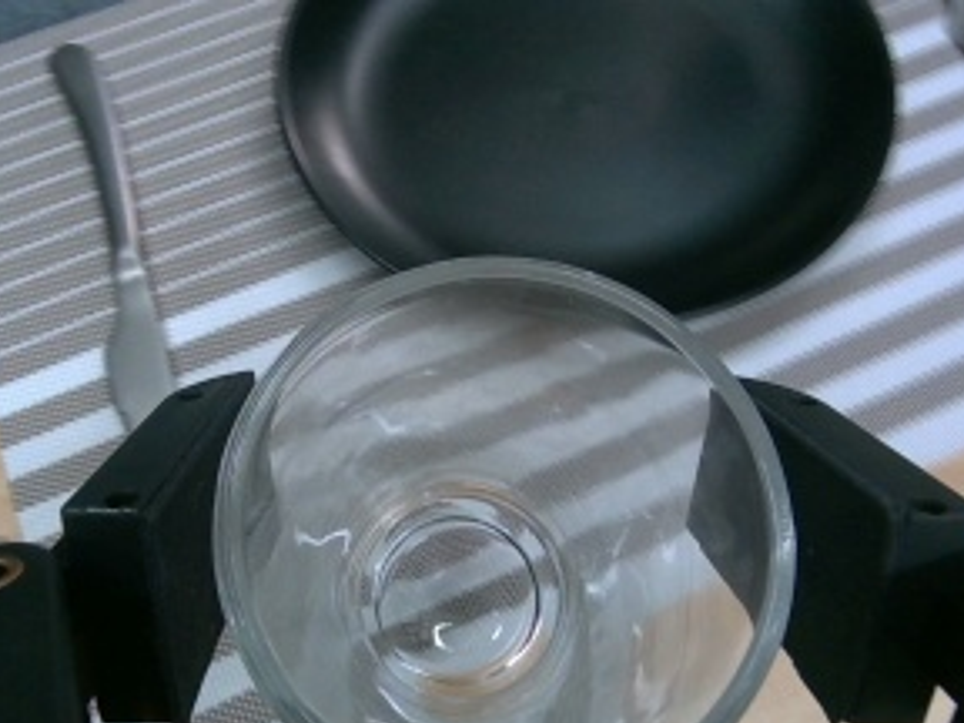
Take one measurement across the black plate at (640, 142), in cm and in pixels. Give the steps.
Actual size: about 19.5 cm
Opposite edges: (296, 155), (885, 155)
Size in pixels = 885 - 296 = 589 px
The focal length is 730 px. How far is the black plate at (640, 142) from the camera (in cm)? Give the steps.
Depth = focal length * actual size / size in pixels = 730 * 19.5 / 589 = 24.2 cm
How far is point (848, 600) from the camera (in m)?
0.077
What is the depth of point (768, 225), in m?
0.237
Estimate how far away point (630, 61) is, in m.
0.271
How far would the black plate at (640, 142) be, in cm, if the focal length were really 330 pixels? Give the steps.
Depth = focal length * actual size / size in pixels = 330 * 19.5 / 589 = 10.9 cm
